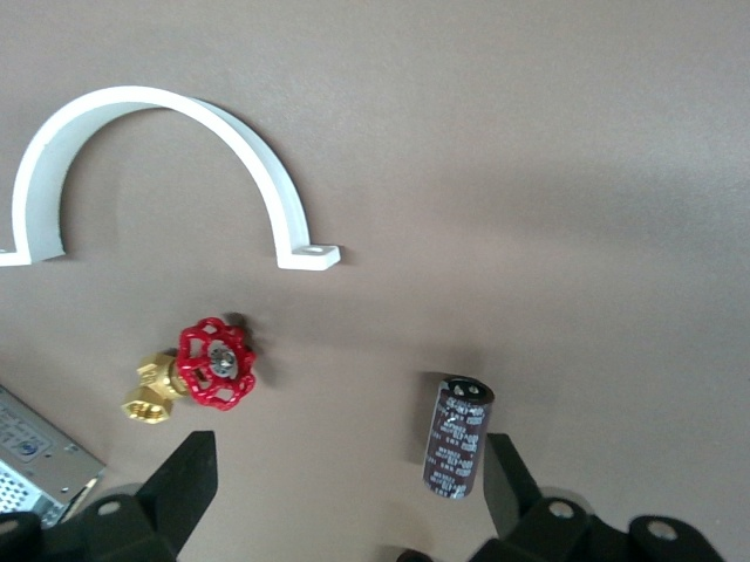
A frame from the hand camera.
Distance from the end of the fingers to the valve, please. 11.2 cm
Distance from the end of the fingers to the dark cylindrical capacitor, please. 9.4 cm
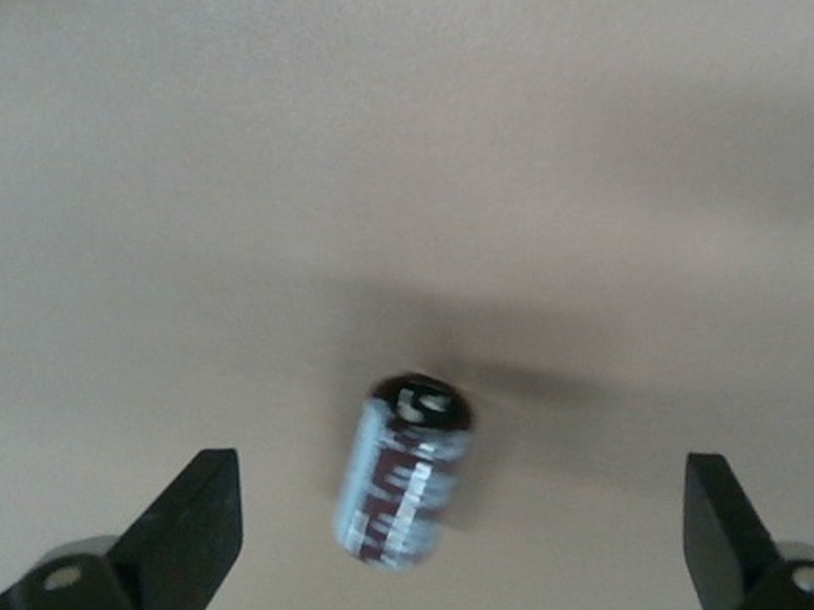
Distance from the end of the fingers to the small dark cylindrical capacitor, please. 4.2 cm
